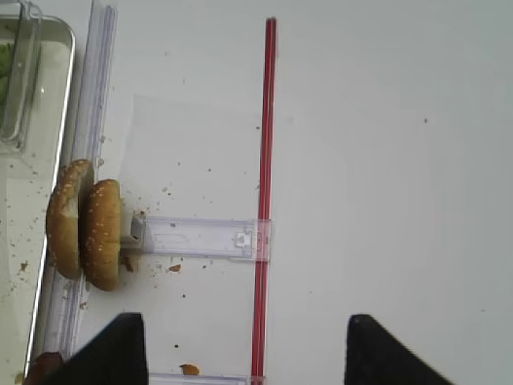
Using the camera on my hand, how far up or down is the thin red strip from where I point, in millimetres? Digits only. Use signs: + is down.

-80

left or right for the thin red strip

right

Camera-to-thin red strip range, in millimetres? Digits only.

487

